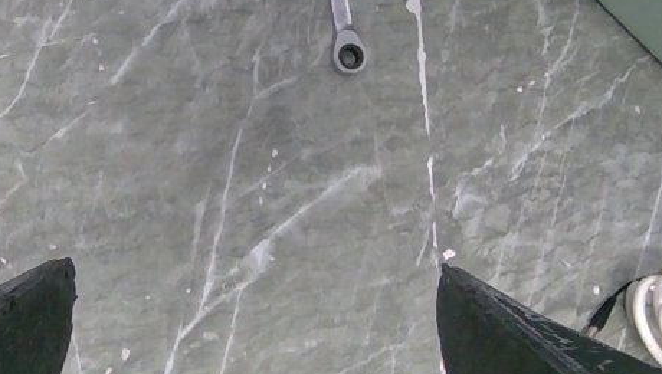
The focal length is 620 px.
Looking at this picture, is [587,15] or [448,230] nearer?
[448,230]

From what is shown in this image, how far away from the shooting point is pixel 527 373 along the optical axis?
0.314ft

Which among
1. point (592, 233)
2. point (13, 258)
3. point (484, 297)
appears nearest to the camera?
point (484, 297)

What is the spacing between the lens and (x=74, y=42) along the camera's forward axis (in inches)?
13.51

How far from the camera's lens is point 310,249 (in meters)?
0.37

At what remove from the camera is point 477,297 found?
0.399 ft

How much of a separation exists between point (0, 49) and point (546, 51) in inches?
13.56

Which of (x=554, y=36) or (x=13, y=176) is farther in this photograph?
(x=554, y=36)

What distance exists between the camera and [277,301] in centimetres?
36.5

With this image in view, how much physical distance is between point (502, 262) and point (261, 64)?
20.0 cm

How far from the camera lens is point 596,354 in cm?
9.3

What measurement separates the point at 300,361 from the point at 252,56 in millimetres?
184

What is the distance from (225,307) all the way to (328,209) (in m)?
0.09

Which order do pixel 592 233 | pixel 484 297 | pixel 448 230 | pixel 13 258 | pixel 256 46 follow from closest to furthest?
pixel 484 297 → pixel 13 258 → pixel 256 46 → pixel 448 230 → pixel 592 233

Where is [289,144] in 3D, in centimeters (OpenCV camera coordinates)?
(-2.5, -2.5, 37.6)

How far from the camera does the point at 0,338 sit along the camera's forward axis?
10.4 centimetres

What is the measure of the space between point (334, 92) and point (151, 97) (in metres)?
0.11

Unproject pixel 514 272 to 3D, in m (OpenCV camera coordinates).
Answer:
(0.118, 0.056, 0.413)

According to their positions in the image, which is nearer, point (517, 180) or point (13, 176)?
point (13, 176)

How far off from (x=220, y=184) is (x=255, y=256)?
0.154ft

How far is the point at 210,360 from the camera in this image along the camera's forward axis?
35.1 centimetres

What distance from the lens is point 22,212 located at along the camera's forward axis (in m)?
0.33

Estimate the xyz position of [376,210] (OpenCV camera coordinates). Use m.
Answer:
(0.027, 0.015, 0.389)
